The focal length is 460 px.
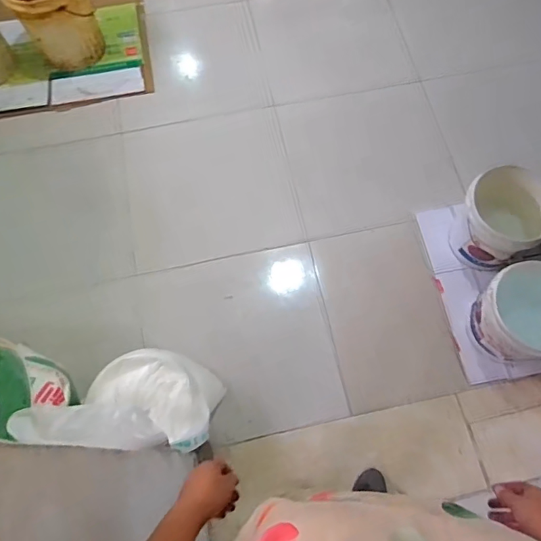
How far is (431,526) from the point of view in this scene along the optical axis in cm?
32.9

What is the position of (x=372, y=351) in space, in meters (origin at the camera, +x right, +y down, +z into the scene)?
(0.335, 0.266, 1.495)

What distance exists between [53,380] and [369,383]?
3.024 ft

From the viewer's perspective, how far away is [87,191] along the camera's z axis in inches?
67.14

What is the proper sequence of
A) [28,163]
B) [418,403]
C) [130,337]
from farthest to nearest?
[28,163], [130,337], [418,403]

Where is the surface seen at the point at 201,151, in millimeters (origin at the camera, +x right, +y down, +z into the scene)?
(-261, -450, 1785)

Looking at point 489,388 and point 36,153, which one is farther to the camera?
point 36,153

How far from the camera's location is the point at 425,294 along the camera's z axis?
154.8cm

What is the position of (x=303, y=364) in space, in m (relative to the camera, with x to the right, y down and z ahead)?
(0.107, 0.303, 1.476)

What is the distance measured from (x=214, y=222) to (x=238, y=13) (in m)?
0.90

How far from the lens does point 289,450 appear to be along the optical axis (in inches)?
54.88

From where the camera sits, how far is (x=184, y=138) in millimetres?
1807

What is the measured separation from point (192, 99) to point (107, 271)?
77.0cm

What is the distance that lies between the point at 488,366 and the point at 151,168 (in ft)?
4.50

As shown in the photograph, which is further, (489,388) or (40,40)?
(40,40)

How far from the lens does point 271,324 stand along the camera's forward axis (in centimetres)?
150.4

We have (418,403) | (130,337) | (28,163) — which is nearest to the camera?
(418,403)

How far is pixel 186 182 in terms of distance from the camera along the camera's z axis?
5.682ft

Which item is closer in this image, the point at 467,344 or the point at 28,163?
the point at 467,344

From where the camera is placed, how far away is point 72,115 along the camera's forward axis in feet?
5.93

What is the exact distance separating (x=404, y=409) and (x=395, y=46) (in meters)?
1.60

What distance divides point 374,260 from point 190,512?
1179mm

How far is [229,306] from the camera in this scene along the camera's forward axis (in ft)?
4.90
